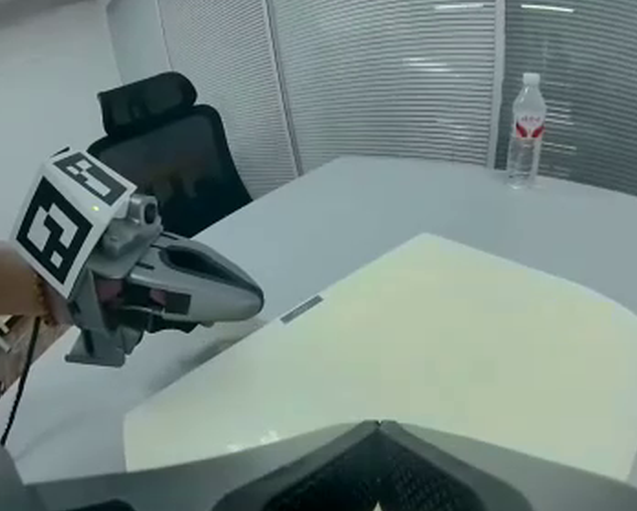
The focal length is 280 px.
Input: Figure out whether point 264,185 or point 253,304 is nearer the camera.
Output: Point 253,304.
Input: Figure out whether point 608,162 or point 282,171 is nearer the camera.
Output: Point 608,162.
Input: Figure out whether point 518,90 or point 348,224 is nearer the camera.
Output: Point 348,224.
Input: Let me know the depth of point 601,240. [cm]
Output: 29.1 centimeters.
